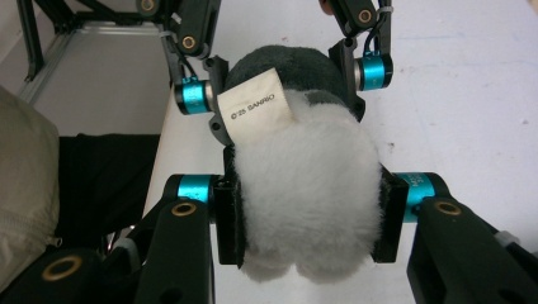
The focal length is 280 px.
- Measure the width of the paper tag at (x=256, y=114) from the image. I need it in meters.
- I'd estimate 0.019 m.
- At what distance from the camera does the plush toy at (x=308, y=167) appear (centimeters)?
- The camera is 7.0 cm from the plush toy at (x=308, y=167).
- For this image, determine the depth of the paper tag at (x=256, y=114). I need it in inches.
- Estimated at 3.1 in.
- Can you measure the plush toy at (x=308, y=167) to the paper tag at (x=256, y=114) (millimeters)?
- It comes to 22 mm.
